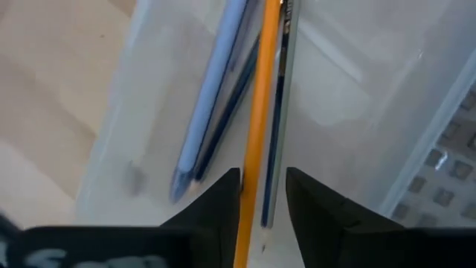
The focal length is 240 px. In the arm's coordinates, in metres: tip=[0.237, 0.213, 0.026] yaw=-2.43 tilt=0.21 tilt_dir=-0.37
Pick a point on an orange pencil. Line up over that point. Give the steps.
Orange pencil: pixel (253, 155)
Spot straight below the gripper: (262, 176)
Error right in the image ≈ -0.004 m
Error up in the image ≈ 0.009 m
Image right, in the arm's axes = (cos(yaw), sin(yaw)) = (cos(-2.43), sin(-2.43)) = (-0.757, -0.653)
Image up, in the arm's axes = (-sin(yaw), cos(yaw)) = (0.653, -0.757)
Move = error right · image right + error up · image up = -0.004 · (-0.757, -0.653) + 0.009 · (0.653, -0.757) = (0.009, -0.004) m
New position = tip + move = (0.237, 0.213) + (0.009, -0.004) = (0.246, 0.209) m
Distance to move = √(0.009² + (-0.004)²) = 0.010 m
Lined up before moving (within 0.02 m)? 0.010 < 0.02, so yes
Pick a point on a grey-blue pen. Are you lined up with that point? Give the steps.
Grey-blue pen: pixel (232, 15)
Spot straight below the gripper: (262, 176)
Error right in the image ≈ -0.017 m
Error up in the image ≈ 0.077 m
Image right, in the arm's axes = (cos(yaw), sin(yaw)) = (cos(-2.43), sin(-2.43)) = (-0.757, -0.653)
Image up, in the arm's axes = (-sin(yaw), cos(yaw)) = (0.653, -0.757)
Move = error right · image right + error up · image up = -0.017 · (-0.757, -0.653) + 0.077 · (0.653, -0.757) = (0.063, -0.047) m
New position = tip + move = (0.237, 0.213) + (0.063, -0.047) = (0.300, 0.166) m
Distance to move = √(0.063² + (-0.047)²) = 0.079 m
Lined up (within 0.02 m)? 0.079 ≥ 0.02, so no
